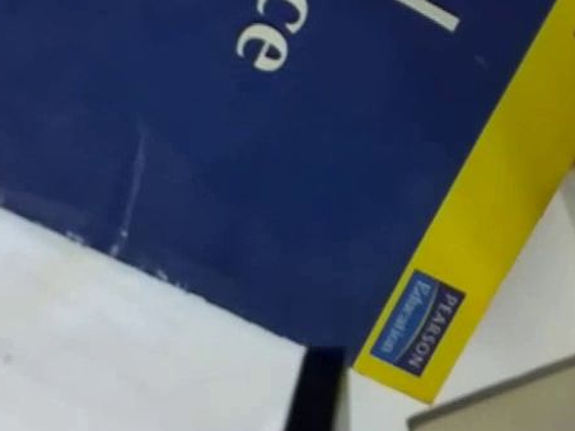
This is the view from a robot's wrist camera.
Query: What is the distance between the camera and the point at [291, 5]?
[A] 220mm
[B] 142mm
Result: [A]
Query: Could you tell me how far apart the point at [514, 176] and the point at [75, 162] really are?
[A] 105mm
[B] 223mm
[C] 472mm
Result: [A]
Query: For this image, determine the depth of the point at [178, 244].
[A] 233mm
[B] 458mm
Result: [A]
Query: Find the depth of the point at [252, 46].
[A] 223mm
[B] 332mm
Result: [A]
Query: Judging from the image, how far is the point at [467, 238] from the point at [252, 46]?
[A] 100mm
[B] 69mm
[C] 211mm
[D] 145mm
Result: [B]
Query: Where along the depth axis is the point at [467, 238], counting from the camera?
[A] 230mm
[B] 1086mm
[C] 499mm
Result: [A]
